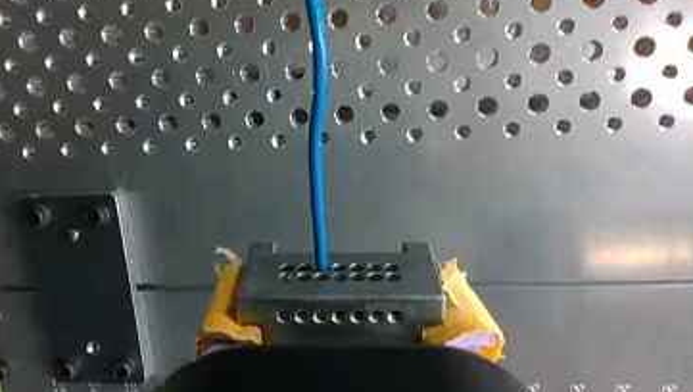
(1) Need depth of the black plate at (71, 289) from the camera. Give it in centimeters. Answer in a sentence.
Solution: The range from the camera to the black plate at (71, 289) is 28.1 cm.
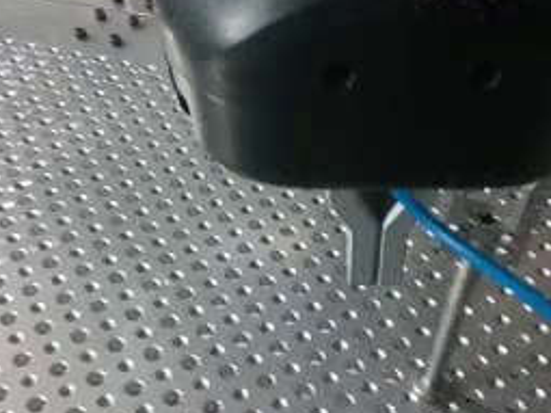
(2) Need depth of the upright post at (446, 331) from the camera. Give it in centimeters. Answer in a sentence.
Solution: The range from the camera to the upright post at (446, 331) is 27.8 cm.
